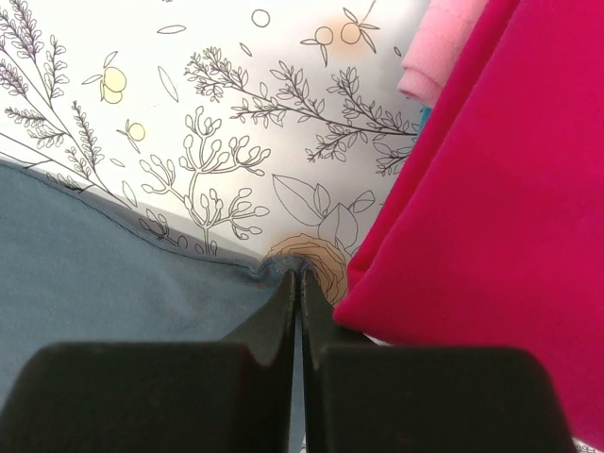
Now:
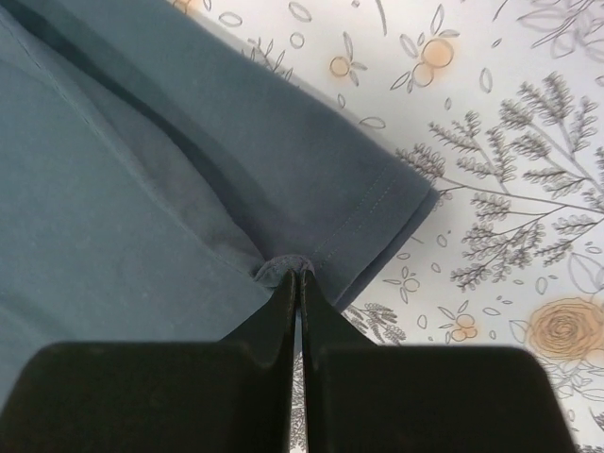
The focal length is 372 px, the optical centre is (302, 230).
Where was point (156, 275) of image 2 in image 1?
out of view
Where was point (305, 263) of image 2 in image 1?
moved
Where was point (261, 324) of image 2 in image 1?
on the gripper
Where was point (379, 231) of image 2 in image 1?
out of view
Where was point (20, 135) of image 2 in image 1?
out of view
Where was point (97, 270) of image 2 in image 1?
out of view
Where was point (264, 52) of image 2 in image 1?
hidden
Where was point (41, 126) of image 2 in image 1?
out of view
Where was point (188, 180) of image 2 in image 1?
out of view
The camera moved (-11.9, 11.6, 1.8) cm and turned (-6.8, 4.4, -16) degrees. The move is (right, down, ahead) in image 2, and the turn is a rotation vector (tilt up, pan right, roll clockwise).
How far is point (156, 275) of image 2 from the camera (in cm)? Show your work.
Same point in image 1: out of view, so can't triangulate
Estimated depth ≈ 21.8 cm
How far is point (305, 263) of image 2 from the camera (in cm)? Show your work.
Same point in image 1: it moved, so can't triangulate
Estimated depth ≈ 17.2 cm
